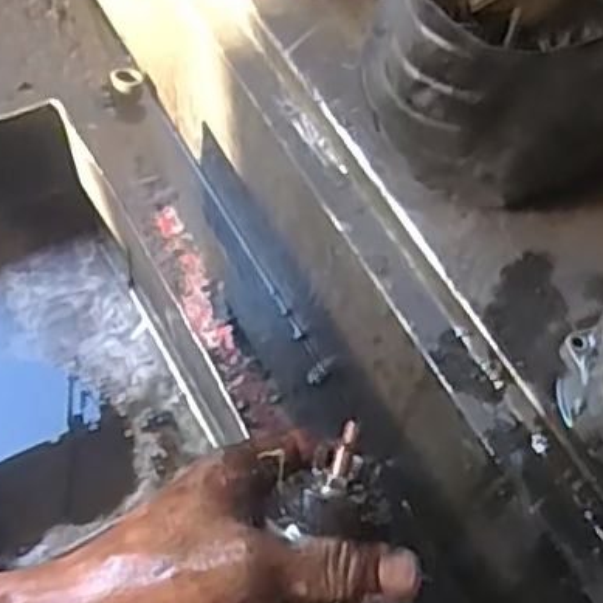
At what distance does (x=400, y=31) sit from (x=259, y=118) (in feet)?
0.58

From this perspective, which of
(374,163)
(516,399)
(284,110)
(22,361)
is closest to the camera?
(516,399)

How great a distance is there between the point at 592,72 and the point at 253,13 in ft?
0.92

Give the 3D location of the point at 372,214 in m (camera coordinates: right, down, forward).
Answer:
(0.048, -0.058, 0.612)

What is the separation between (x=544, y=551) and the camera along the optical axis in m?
0.53

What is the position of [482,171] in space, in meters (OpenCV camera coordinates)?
(0.106, -0.076, 0.534)

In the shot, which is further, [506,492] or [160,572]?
[506,492]

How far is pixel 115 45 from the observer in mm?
925

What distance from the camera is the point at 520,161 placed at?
527mm

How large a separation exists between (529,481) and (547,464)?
0.01 meters

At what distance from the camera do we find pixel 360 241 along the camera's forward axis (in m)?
0.61

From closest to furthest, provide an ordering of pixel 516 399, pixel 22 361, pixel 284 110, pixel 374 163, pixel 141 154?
1. pixel 516 399
2. pixel 374 163
3. pixel 284 110
4. pixel 22 361
5. pixel 141 154

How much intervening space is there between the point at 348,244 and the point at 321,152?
0.07 metres

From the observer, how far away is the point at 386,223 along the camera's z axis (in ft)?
1.99

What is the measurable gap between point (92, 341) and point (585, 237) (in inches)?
15.48

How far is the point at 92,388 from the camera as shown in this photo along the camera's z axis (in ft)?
2.35

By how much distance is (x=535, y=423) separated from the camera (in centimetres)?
54.0

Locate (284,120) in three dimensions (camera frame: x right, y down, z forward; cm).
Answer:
(-1.2, -13.0, 65.3)

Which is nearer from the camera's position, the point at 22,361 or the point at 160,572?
the point at 160,572

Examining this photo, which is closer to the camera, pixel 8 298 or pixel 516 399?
pixel 516 399

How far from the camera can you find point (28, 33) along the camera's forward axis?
0.90 metres

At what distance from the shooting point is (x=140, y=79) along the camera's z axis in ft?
2.86

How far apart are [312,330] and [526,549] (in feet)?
0.86
